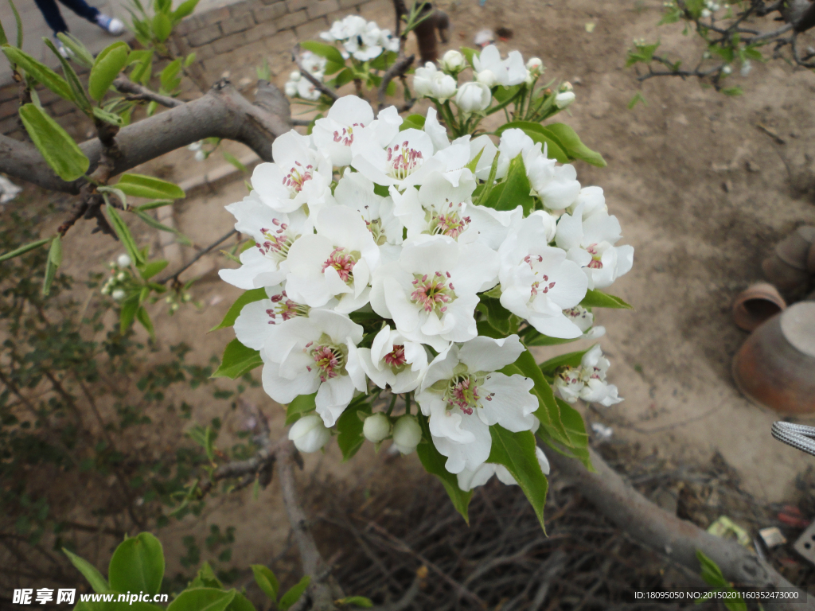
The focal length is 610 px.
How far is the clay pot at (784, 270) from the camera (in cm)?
73.7
